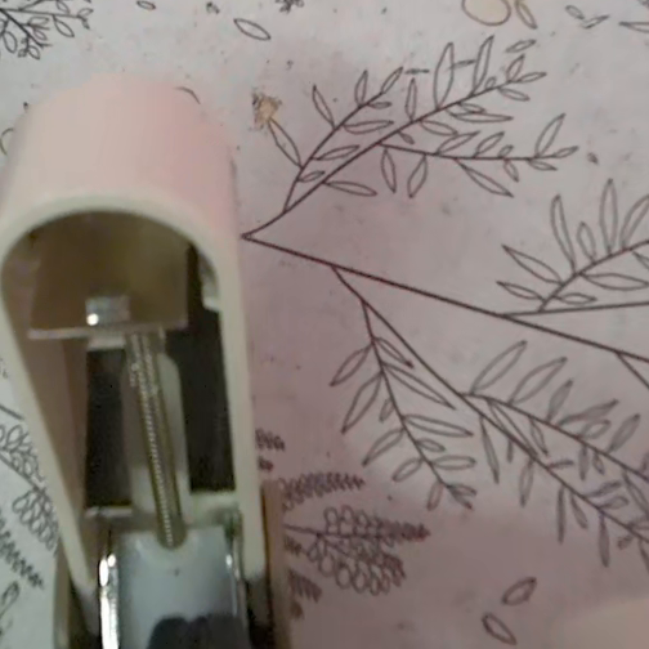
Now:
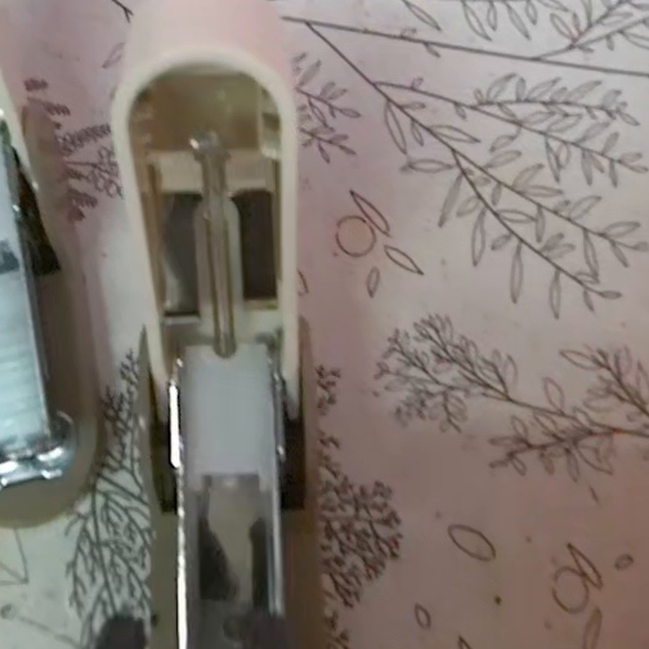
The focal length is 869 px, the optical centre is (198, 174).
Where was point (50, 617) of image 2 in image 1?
out of view
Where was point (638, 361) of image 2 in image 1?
out of view
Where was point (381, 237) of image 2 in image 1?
out of view
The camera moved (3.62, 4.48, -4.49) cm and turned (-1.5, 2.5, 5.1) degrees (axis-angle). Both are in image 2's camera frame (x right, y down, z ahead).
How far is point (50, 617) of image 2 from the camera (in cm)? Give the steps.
In image 1: out of view, so can't triangulate
Depth ≈ 14.6 cm
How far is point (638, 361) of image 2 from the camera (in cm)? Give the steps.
In image 1: out of view, so can't triangulate
Depth ≈ 15.2 cm
